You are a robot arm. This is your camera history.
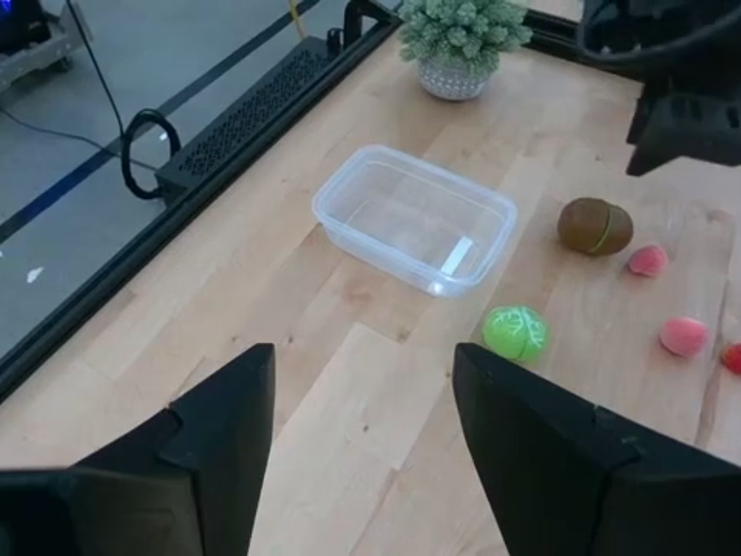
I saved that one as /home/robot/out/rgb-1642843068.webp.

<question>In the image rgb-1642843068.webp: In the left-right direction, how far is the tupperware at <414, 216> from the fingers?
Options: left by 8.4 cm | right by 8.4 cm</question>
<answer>right by 8.4 cm</answer>
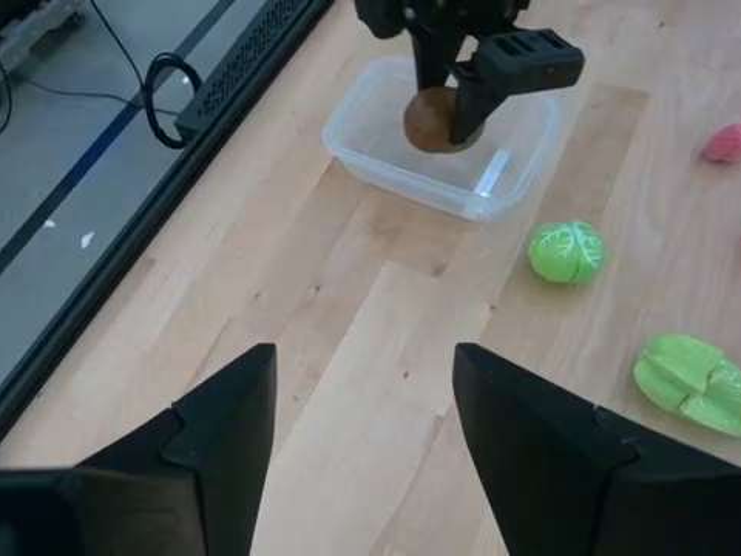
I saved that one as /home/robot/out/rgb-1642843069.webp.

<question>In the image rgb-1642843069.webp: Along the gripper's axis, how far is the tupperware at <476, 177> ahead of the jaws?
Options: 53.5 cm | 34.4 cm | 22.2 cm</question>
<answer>34.4 cm</answer>
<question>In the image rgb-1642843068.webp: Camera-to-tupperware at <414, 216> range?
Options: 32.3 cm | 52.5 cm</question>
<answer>52.5 cm</answer>
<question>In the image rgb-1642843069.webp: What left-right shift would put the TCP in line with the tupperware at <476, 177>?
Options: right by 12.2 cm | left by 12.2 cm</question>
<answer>right by 12.2 cm</answer>
